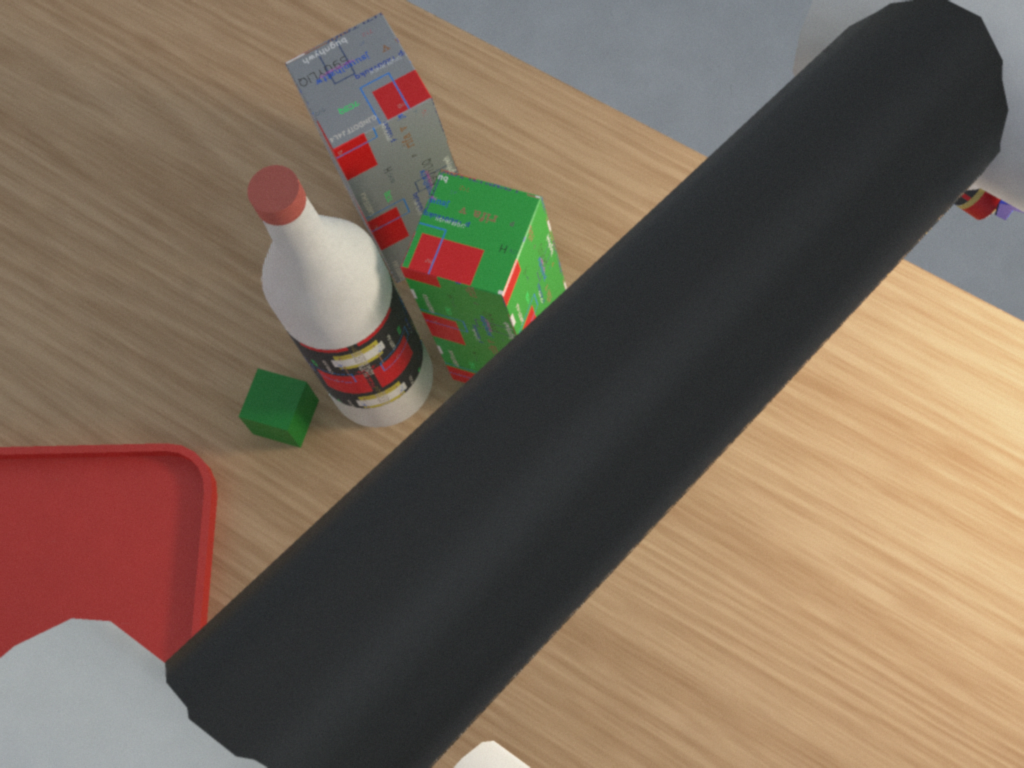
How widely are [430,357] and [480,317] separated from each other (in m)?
0.162

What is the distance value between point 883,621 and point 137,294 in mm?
593

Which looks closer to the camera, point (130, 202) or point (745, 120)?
point (130, 202)

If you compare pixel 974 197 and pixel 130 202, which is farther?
pixel 130 202

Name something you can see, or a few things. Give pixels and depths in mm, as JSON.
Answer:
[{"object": "block", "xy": [279, 407], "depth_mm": 1259}, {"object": "box", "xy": [376, 129], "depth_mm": 1134}]

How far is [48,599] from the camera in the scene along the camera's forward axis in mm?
1270

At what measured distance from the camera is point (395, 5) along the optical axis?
1.408 metres

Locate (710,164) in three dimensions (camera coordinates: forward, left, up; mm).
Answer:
(629, -69, 77)

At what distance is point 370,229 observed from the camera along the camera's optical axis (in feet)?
4.105

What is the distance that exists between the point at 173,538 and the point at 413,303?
0.241m

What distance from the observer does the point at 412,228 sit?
1.264 metres

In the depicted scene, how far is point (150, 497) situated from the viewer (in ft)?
4.220

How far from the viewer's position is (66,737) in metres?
0.460

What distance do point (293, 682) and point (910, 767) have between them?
2.477 feet

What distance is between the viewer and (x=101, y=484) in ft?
4.249

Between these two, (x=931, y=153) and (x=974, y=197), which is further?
(x=974, y=197)

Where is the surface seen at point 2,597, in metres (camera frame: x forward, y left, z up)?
(1.275, 0.360, -0.151)

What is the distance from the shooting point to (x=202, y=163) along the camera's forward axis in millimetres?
1381
